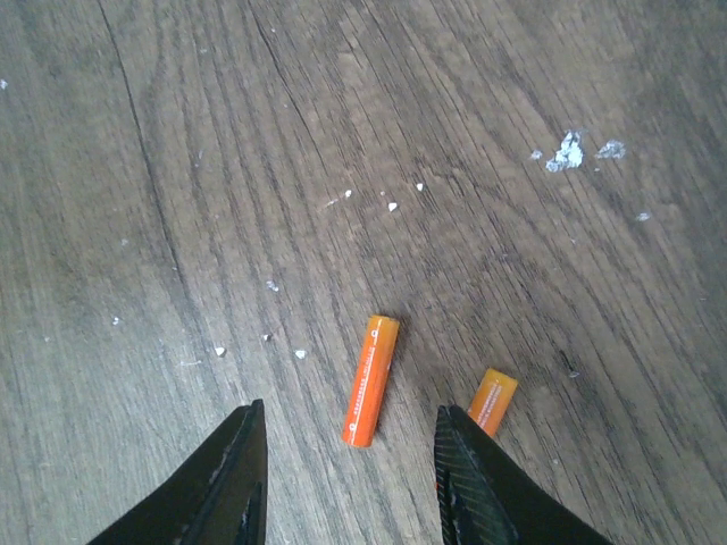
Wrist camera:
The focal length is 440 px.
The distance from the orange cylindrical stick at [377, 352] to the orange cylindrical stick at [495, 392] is 39mm.
